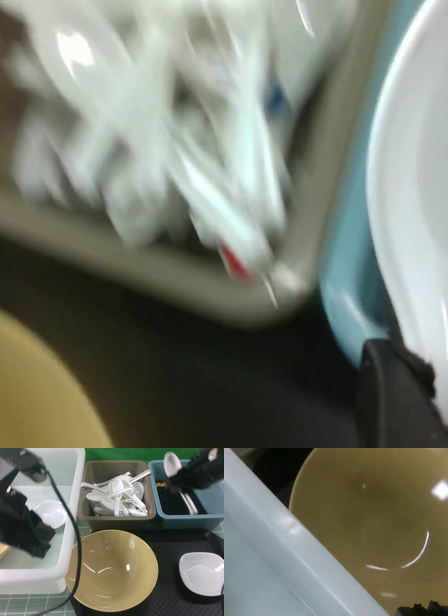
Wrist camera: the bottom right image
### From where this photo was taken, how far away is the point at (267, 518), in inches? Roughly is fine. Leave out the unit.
9

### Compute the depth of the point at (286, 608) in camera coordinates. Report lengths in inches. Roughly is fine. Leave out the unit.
14

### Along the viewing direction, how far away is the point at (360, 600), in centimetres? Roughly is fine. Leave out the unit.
22

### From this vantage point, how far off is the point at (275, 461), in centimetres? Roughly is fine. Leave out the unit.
40

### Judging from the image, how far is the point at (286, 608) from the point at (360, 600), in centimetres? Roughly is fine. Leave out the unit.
16

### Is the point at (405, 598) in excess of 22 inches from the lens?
No.

